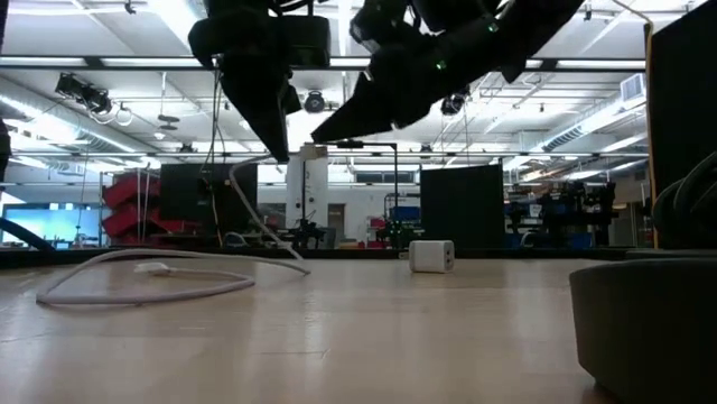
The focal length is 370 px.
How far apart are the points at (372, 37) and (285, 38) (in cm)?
8.4
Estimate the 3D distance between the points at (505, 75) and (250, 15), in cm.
25.1
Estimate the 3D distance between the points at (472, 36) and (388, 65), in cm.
11.6
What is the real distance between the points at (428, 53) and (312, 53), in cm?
11.5
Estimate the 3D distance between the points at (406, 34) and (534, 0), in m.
0.12
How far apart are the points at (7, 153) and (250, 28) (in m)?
0.34
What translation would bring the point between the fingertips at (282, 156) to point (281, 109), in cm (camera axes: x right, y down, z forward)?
-0.3, -4.9, 0.9
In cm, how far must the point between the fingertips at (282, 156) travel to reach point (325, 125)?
5.3
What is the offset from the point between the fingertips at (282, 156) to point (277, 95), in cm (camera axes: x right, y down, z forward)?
-0.2, -5.5, -1.7
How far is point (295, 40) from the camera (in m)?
0.35
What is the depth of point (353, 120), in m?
0.35
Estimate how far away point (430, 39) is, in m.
0.34
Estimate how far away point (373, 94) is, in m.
0.32
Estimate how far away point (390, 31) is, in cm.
31.7
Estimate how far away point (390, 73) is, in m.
0.27
